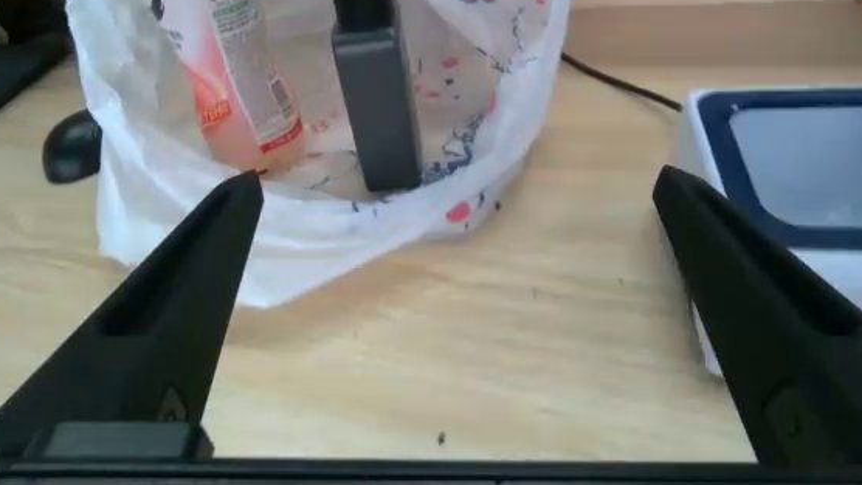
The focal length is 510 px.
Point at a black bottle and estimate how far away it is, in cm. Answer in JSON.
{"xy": [369, 45], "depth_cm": 26.9}
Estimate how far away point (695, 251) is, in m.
0.108
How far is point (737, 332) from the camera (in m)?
0.092
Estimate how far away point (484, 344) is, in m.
0.241
